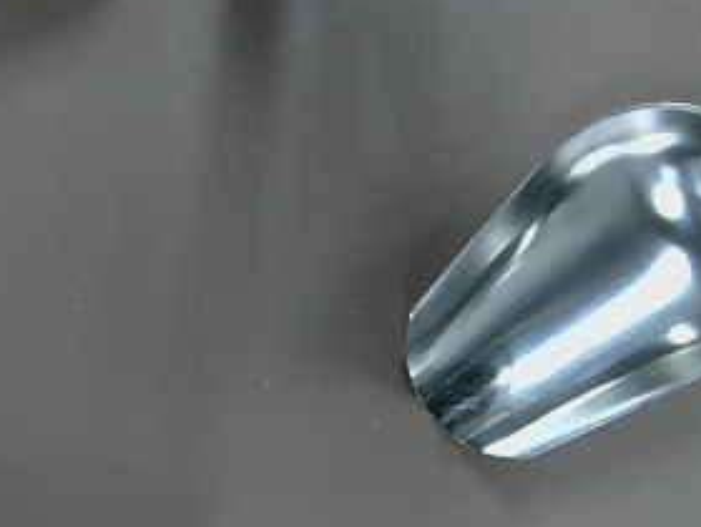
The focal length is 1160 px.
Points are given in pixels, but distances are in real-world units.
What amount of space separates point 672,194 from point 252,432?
17.9cm

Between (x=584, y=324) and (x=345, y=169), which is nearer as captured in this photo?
(x=584, y=324)

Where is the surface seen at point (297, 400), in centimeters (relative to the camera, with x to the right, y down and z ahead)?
(-2.0, 5.2, 43.9)

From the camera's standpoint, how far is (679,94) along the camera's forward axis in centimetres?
48.2

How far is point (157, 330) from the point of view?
0.442 m

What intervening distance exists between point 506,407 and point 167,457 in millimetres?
127

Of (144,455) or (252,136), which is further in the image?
(252,136)

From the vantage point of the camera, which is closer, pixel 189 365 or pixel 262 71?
pixel 189 365

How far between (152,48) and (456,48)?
123mm

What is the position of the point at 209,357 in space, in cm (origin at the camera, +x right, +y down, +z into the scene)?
(-5.4, 3.6, 44.1)

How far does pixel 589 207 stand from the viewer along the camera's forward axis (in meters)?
0.435

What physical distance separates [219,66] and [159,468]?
0.164 metres

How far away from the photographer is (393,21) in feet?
1.582

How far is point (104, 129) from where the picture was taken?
0.462m

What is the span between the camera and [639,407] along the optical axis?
44.6 cm

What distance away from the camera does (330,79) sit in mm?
474

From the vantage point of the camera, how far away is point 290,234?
45.6 cm

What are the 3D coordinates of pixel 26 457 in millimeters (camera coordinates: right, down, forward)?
(-122, 73, 427)

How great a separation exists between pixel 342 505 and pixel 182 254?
0.115 meters

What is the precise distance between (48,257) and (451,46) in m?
0.182

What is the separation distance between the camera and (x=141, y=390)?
43.6 centimetres
